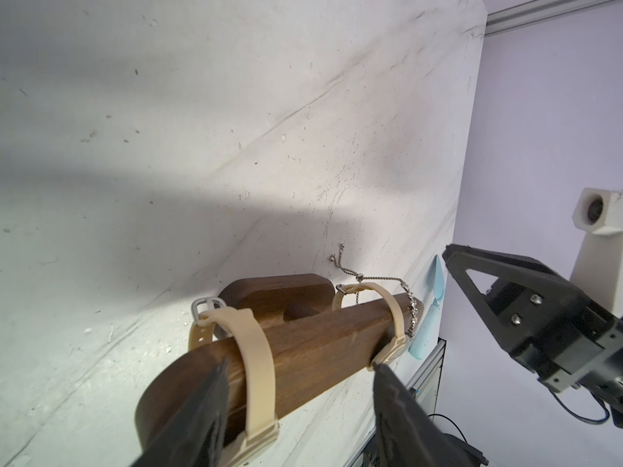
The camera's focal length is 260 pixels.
[request] Let me know how far beyond the surface at x=518, y=264 the surface at x=525, y=171 sits along the viewing direction.
[1] 602 mm
[2] 341 mm
[reply] [2]
[request] In three-dimensional space, how far apart are the surface at x=454, y=334 and the surface at x=525, y=171?
[1] 195 mm
[2] 416 mm
[3] 886 mm
[reply] [2]
[request] Measure how far the surface at x=219, y=131 and the surface at x=287, y=390 are from each other.
[1] 78 mm
[2] 151 mm
[3] 40 mm
[4] 293 mm
[reply] [2]
[request] The surface at x=518, y=264 from the surface at x=259, y=292, distance?
[1] 155 mm
[2] 333 mm
[3] 106 mm
[4] 227 mm
[reply] [4]
[request] Is the distance from the camera to the surface at x=27, y=308 greater than the distance to the surface at x=219, y=131?
[1] Yes
[2] No
[reply] [2]
[request] Is the surface at x=454, y=334 more in the foreground than the surface at x=259, y=292?
[1] Yes
[2] No
[reply] [2]
[request] how about the surface at x=287, y=390, is it farther than 54 mm from the camera
[1] No
[2] Yes
[reply] [2]
